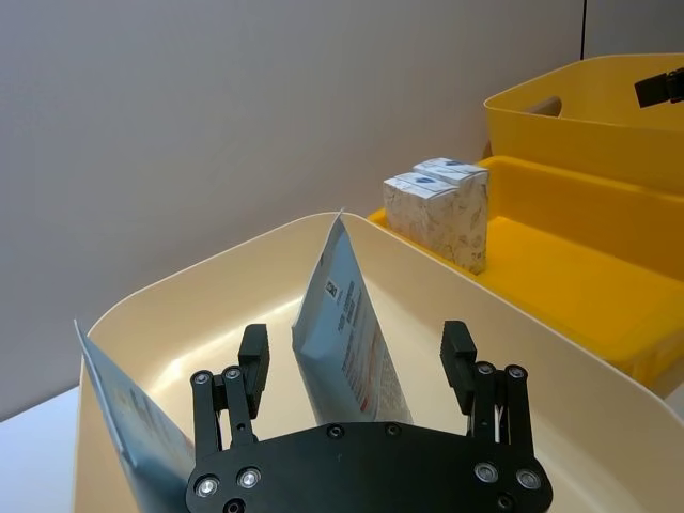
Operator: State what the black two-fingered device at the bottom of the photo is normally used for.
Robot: It is a gripper, used for grasping and moving objects.
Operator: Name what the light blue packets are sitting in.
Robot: A cream-coloured plastic bin
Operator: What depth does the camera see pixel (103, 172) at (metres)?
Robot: Somewhere near 0.339 m.
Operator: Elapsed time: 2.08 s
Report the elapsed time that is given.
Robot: 2.08 s
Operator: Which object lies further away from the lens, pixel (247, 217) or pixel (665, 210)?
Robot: Pixel (247, 217), it's more distant.
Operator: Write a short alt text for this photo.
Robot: A black gripper reaches into a cream bin holding two light blue packets, with yellow bins and patterned boxes behind it.
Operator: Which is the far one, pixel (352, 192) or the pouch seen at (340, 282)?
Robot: That would be pixel (352, 192).
